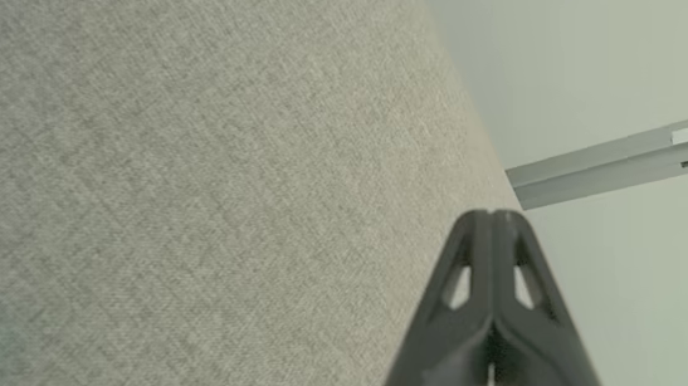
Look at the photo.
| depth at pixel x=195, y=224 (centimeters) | 18.8 |
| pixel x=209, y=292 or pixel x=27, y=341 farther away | pixel x=209, y=292 |
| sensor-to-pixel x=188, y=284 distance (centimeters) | 18.2 |
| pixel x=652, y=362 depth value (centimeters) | 86.7 |
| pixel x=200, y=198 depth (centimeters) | 19.2 |
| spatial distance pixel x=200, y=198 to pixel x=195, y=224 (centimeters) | 0.8 |
